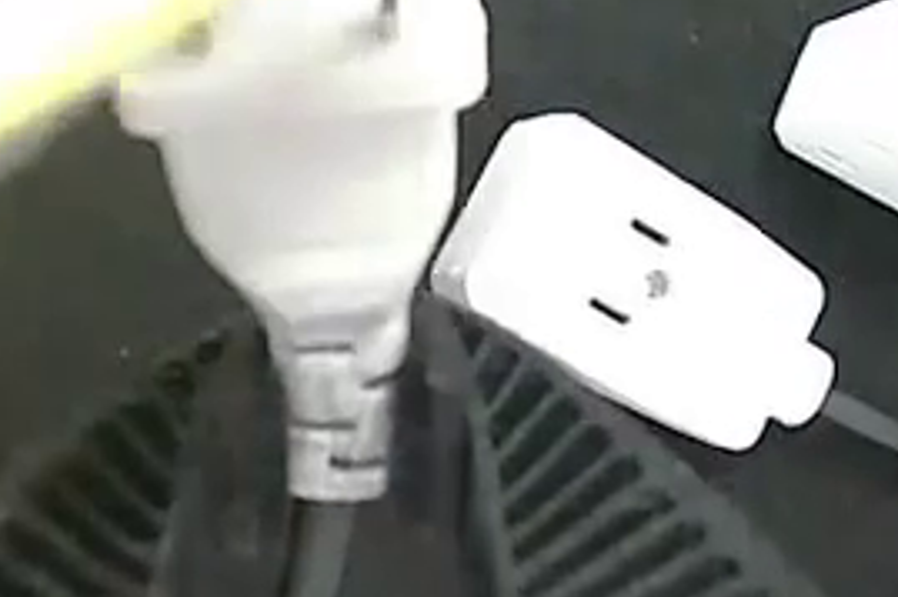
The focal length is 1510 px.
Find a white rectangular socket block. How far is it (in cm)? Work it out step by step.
Location: (642, 275)
Endpoints: (479, 187), (825, 396)
Size in the image = sqrt((825 - 479)**2 + (396 - 187)**2) = 404 px
Physical size ~ 5.8 cm
Distance = focal length * physical size / size in the image = 1510 * 5.8 / 404 = 21.7 cm
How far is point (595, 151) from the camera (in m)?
0.20
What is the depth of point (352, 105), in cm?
10.3
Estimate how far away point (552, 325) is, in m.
0.20
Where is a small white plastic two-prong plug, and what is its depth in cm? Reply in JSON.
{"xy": [305, 131], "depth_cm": 10.4}
